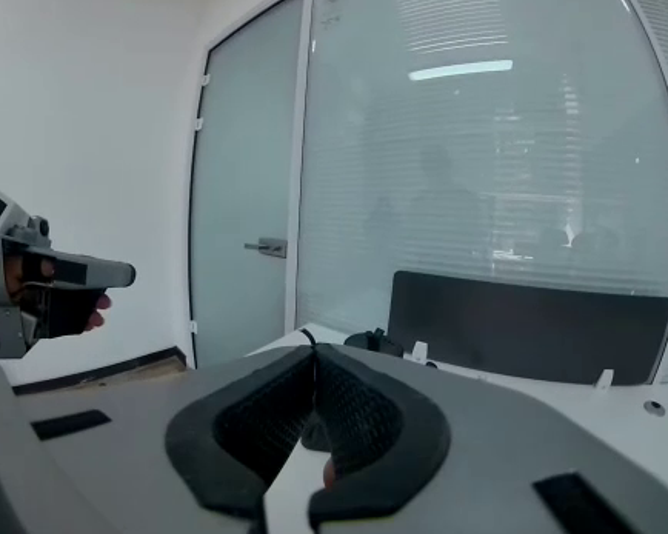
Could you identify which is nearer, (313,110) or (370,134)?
(370,134)

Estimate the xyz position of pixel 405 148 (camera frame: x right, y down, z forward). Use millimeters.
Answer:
(212, -336, 603)

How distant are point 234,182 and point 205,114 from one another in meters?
0.629

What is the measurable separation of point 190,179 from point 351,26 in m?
1.264

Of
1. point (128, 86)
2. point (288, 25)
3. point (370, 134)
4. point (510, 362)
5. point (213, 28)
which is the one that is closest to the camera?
point (510, 362)

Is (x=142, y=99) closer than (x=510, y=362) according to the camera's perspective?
No

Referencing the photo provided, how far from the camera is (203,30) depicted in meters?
1.065

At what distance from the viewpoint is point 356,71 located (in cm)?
62.7

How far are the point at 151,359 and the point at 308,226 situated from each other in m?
1.633

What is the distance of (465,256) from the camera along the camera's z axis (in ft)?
1.872

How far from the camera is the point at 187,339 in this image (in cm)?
147.3

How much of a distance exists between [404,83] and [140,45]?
1826 mm

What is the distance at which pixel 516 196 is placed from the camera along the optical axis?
18.90 inches

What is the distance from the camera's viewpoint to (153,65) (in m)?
0.962

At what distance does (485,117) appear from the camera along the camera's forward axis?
1.557ft

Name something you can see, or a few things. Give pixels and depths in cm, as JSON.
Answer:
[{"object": "kettle", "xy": [370, 337], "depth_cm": 38.8}]

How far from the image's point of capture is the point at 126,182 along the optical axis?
109.5 centimetres

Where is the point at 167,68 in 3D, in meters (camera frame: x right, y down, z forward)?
(-1.190, -1.371, 1.042)
